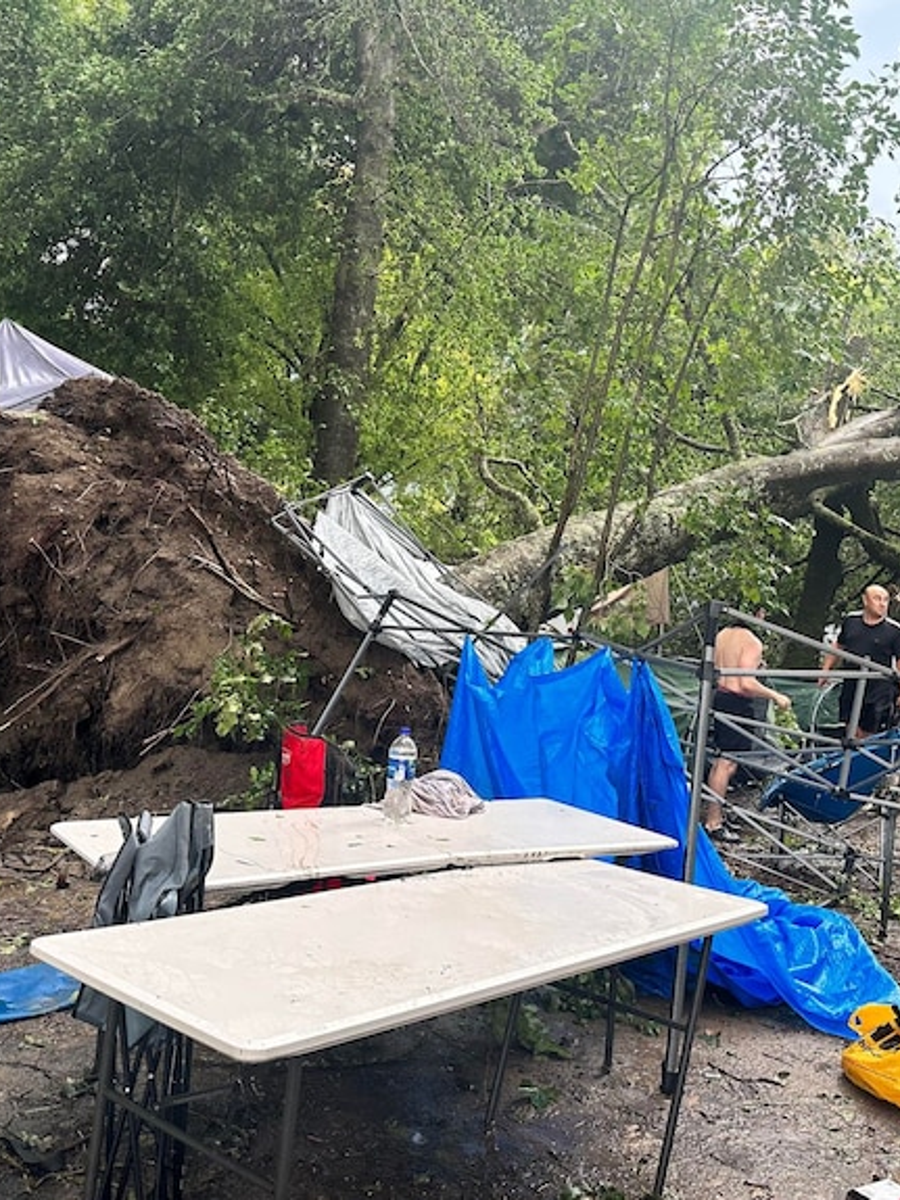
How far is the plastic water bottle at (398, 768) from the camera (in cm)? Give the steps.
Opposite edges: (405, 727), (396, 820)
Real size ~ 36.9 cm
Apparent size = sqrt((405 - 396)**2 + (820 - 727)**2) = 93 px
Focal length ~ 1160 px
Depth = focal length * real size / apparent size = 1160 * 36.9 / 93 = 460.3 cm
